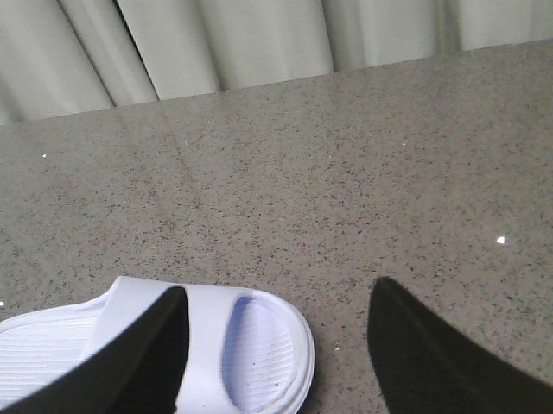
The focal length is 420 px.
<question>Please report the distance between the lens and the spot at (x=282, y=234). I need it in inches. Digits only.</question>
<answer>14.0</answer>
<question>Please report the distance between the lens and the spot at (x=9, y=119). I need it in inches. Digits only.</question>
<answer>27.3</answer>
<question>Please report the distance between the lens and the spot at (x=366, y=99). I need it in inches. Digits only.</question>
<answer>19.9</answer>
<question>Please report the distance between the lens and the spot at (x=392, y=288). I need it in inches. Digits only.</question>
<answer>4.1</answer>
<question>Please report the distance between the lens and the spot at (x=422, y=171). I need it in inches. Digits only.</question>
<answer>15.1</answer>
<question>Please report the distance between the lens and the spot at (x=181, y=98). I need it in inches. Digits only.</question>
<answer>24.5</answer>
